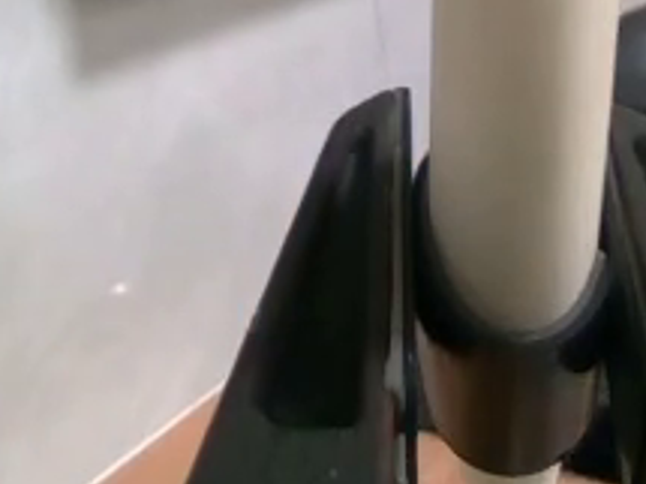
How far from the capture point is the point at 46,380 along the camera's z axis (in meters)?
0.762

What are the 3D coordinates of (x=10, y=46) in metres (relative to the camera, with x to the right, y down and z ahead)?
(-0.210, -0.135, 0.683)

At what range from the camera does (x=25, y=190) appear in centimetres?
71.4

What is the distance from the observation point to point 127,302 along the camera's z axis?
2.670 feet

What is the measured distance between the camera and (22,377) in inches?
29.28

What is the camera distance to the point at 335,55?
38.33 inches

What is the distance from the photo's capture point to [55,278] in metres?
0.751

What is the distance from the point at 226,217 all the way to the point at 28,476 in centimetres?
27.0

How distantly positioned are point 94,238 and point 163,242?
0.074 m

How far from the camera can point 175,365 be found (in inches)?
34.38

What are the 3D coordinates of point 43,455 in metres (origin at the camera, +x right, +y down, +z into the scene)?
(-0.207, 0.160, 0.771)

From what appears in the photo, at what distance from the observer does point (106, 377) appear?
2.660ft

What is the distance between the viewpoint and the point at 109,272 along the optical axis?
2.602 feet

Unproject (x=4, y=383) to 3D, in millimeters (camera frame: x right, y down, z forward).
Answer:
(-225, 100, 733)
